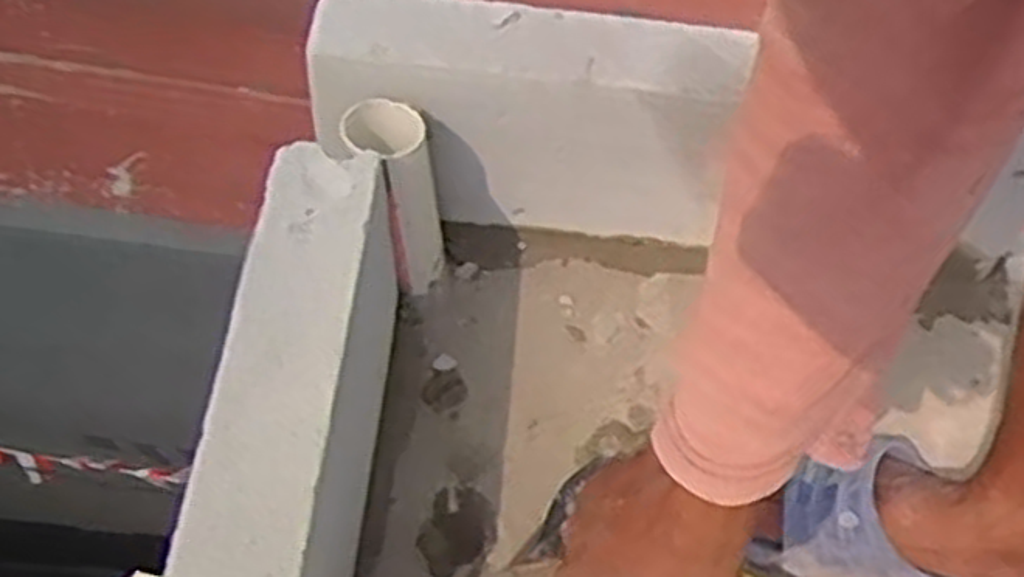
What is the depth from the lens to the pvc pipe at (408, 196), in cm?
85.5
